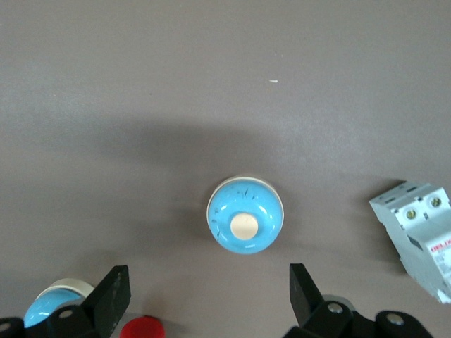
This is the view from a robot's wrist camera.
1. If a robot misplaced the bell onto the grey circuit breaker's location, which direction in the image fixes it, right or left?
left
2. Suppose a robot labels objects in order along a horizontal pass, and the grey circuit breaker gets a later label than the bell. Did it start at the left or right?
left
